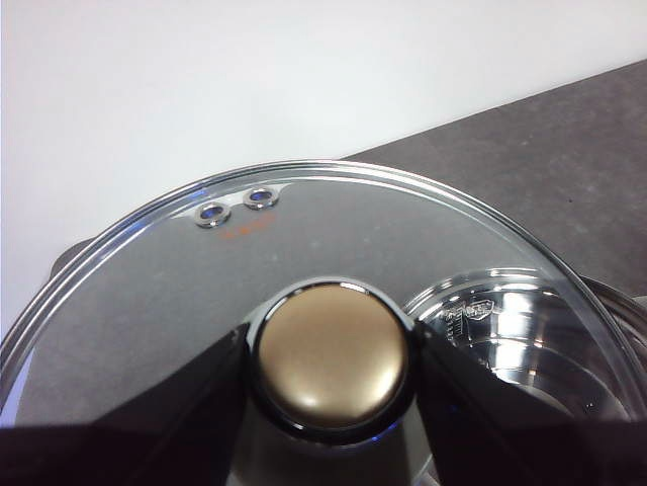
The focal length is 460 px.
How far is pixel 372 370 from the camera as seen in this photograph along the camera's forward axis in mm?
106

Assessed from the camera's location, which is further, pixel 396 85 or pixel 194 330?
pixel 396 85

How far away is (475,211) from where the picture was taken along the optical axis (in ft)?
0.660

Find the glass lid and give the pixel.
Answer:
(303,223)

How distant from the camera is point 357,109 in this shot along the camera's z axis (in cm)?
83.6

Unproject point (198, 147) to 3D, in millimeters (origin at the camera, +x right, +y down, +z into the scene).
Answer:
(-226, -164, 783)

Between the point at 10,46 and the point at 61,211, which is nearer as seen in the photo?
the point at 10,46

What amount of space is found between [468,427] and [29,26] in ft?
2.353

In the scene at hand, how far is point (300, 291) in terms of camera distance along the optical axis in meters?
0.118

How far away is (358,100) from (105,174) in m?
0.448

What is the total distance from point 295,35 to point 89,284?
635 mm

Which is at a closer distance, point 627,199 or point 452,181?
point 627,199

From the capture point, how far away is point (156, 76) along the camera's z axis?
684mm

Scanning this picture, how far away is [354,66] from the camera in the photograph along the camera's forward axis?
780 millimetres

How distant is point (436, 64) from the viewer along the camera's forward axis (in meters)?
0.824

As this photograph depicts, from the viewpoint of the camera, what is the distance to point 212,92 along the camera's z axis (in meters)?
0.731

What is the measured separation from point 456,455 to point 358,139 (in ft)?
2.689

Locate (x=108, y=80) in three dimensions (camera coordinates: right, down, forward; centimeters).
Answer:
(-32.0, -23.5, 66.4)
